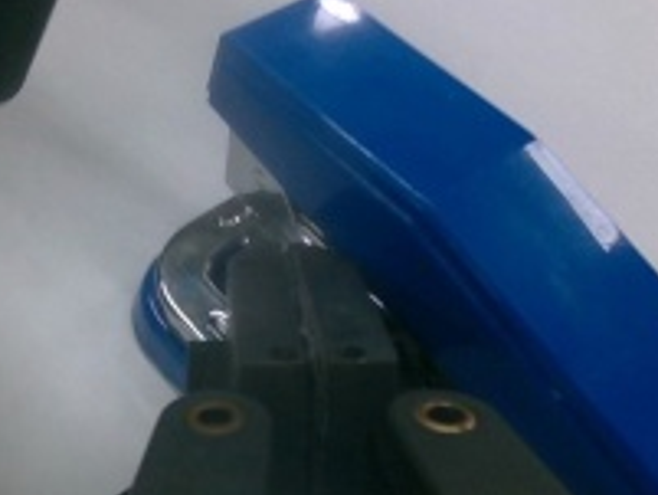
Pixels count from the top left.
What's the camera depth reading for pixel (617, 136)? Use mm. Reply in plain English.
Measured from the camera, pixel (617, 136) is 191 millimetres away.
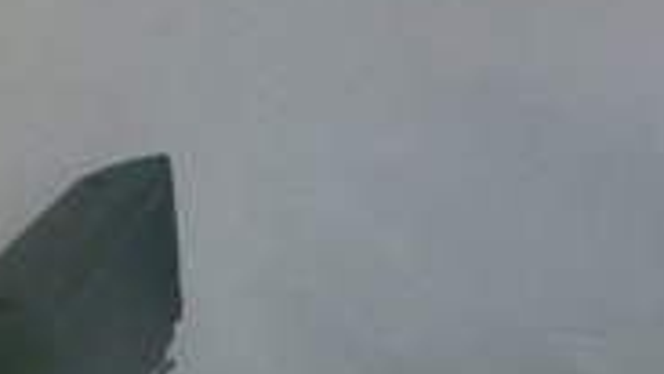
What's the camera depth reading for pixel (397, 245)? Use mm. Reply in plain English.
Measured from the camera, pixel (397, 245) is 150 millimetres away.
